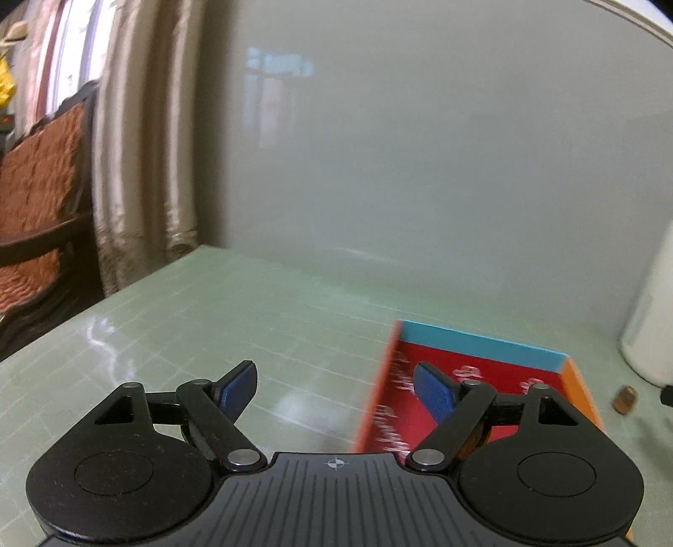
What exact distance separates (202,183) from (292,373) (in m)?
0.47

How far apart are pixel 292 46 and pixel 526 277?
52.5cm

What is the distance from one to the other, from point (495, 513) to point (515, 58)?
0.50 m

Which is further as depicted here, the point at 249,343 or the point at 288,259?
the point at 288,259

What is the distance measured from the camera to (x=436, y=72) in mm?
350

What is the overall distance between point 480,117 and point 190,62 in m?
0.49

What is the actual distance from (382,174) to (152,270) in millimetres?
460

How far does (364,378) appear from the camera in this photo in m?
0.28

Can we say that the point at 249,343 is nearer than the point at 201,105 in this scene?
Yes

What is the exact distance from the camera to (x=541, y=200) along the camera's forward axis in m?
0.36

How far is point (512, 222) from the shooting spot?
0.39m

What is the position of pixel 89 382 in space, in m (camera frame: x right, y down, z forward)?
(-0.225, 0.085, 0.213)

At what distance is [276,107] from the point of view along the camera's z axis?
0.46 m

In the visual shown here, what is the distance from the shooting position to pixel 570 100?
0.29 metres

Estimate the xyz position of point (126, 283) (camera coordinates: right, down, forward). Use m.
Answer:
(-0.400, -0.012, 0.505)

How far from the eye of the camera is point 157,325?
312mm

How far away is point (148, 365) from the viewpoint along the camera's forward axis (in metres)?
0.25

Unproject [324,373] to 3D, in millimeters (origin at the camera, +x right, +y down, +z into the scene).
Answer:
(-11, 75, 279)

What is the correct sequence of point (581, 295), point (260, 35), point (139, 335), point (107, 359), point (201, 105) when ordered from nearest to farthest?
1. point (107, 359)
2. point (139, 335)
3. point (581, 295)
4. point (260, 35)
5. point (201, 105)

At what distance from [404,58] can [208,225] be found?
19.00 inches

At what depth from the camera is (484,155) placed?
0.37 metres

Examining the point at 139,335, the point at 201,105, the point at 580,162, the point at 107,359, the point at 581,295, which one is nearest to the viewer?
the point at 107,359

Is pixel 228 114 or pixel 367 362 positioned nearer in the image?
pixel 367 362
